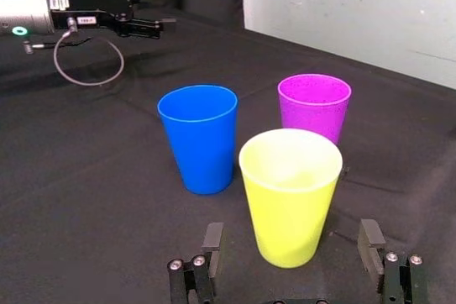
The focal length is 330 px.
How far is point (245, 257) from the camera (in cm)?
23.8
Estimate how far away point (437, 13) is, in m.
0.694
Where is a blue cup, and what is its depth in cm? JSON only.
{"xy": [203, 151], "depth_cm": 25.9}
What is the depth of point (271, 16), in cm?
104.3
